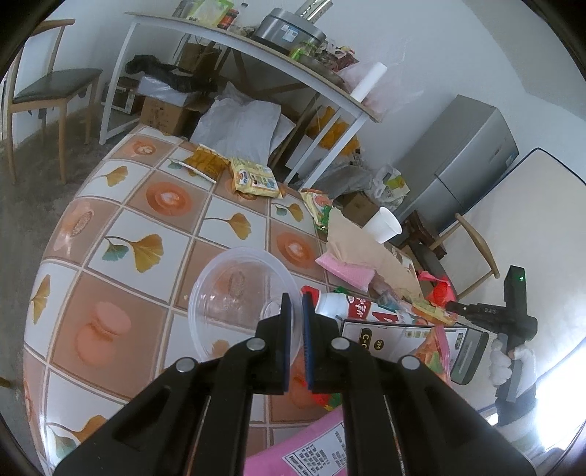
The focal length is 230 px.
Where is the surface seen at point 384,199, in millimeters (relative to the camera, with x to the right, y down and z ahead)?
(748, -379, 1707)

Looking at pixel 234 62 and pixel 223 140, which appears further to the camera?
pixel 234 62

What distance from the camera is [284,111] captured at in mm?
1317

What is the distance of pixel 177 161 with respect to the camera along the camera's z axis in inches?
12.13

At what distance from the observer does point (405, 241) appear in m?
1.37

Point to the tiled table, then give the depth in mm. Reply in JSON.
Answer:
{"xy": [121, 253], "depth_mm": 173}

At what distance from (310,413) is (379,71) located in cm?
84.3

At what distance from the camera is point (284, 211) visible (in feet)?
1.27

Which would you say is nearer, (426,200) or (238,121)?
(238,121)

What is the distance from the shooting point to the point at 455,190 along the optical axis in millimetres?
1455

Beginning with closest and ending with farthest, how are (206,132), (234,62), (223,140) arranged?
1. (206,132)
2. (223,140)
3. (234,62)

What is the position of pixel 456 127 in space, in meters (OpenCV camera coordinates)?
(1.364, -0.978, 1.309)

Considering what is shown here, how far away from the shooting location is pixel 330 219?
37.0cm

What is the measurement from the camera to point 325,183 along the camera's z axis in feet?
4.34

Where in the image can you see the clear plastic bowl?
(238, 297)

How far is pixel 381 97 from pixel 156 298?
89.0 centimetres

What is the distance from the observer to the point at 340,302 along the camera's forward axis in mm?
232

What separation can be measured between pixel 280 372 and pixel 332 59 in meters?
1.06

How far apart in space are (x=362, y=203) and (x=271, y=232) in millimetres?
1257
